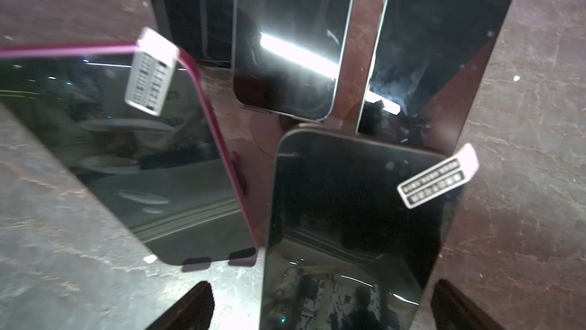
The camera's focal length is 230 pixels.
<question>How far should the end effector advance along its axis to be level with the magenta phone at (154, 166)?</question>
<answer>That'd be 0.036 meters.</answer>
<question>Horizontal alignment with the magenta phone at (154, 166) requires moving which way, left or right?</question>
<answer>The magenta phone at (154, 166)? left.</answer>
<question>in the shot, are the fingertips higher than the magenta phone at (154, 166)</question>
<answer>No.</answer>
